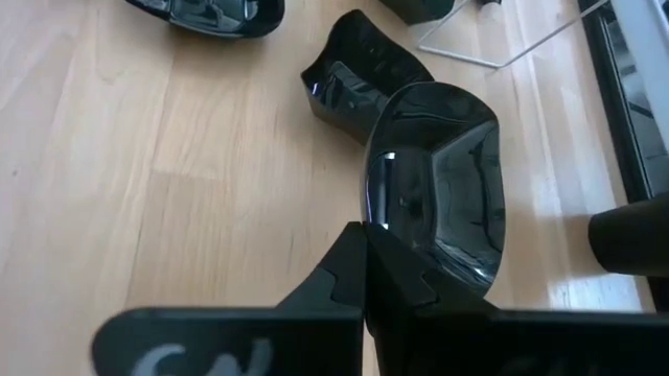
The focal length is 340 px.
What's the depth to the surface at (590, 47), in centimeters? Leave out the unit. 49.3
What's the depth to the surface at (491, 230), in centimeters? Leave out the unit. 15.0
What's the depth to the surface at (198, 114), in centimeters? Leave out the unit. 20.9
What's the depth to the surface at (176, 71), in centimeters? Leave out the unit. 21.0
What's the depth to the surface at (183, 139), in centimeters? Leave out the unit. 20.1
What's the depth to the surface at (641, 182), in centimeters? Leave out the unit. 39.0
